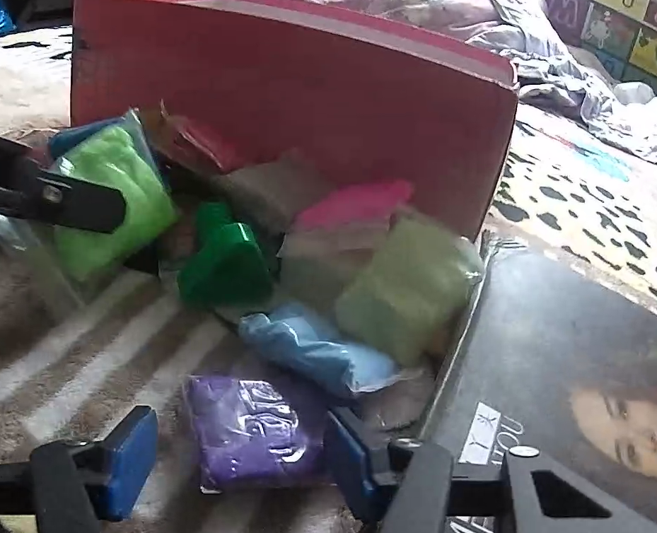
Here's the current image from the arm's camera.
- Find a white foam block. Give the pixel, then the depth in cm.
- no white foam block in view
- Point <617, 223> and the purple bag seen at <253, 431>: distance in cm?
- around 45.2 cm
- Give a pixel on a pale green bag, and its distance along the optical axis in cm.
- <409, 284>, 21.2 cm
